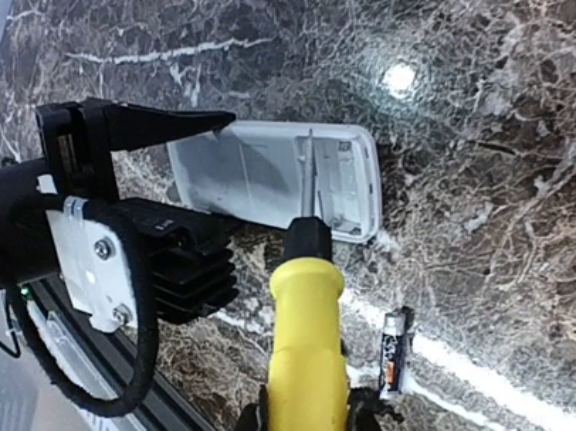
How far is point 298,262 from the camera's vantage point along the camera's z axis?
119 mm

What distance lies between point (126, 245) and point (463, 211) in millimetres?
140

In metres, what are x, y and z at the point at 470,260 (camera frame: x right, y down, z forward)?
(0.079, 0.020, 0.200)

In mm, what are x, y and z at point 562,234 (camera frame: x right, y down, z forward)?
(111, 9, 175)

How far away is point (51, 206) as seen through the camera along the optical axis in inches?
6.41

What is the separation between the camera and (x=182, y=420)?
0.321m

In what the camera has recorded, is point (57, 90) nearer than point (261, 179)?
No

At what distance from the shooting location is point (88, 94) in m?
0.403

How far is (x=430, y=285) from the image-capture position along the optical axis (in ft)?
0.696

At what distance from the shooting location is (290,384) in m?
0.094

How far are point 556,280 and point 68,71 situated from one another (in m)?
0.446

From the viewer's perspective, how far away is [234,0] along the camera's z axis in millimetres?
289

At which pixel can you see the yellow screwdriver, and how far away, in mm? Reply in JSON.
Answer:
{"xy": [305, 333], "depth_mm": 104}

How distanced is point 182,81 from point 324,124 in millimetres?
139

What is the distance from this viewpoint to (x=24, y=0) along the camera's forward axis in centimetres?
53.8

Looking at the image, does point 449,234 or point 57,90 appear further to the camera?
point 57,90

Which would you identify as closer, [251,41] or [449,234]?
[449,234]

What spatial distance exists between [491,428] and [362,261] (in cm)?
10.2
